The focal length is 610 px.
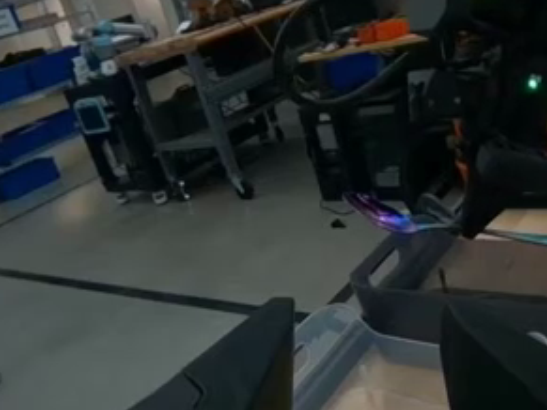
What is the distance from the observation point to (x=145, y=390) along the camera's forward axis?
85.81 inches

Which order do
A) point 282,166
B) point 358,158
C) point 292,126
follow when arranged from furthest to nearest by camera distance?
point 292,126 → point 282,166 → point 358,158

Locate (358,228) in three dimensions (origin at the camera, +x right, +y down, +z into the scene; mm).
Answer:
(415, 115, 2946)

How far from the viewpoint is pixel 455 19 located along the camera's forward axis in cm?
39.0

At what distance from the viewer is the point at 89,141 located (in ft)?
15.026

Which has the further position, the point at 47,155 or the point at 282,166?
the point at 47,155

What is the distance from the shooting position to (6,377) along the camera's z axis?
8.507ft

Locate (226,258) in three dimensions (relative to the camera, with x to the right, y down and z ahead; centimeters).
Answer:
(-23.0, 27.0, 307.6)

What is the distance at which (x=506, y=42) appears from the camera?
0.415 m

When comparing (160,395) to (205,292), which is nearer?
(160,395)

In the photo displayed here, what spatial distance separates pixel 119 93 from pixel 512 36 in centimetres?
405.2

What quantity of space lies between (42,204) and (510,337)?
5.531 meters

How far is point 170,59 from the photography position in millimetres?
4145

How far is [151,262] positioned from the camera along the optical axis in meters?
3.343

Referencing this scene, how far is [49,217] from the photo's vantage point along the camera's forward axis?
477.7 cm

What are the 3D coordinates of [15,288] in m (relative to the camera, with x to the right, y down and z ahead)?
(-1.445, 0.475, 3.537)

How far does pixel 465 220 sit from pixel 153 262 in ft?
9.750

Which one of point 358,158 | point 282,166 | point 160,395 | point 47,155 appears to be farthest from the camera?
point 47,155

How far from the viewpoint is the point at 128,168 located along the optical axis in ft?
14.578

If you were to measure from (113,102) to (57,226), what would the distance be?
3.303ft

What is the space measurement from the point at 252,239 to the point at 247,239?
35 millimetres

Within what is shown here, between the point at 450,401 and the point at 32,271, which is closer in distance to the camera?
the point at 450,401

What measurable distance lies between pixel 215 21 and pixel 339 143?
1.485 meters
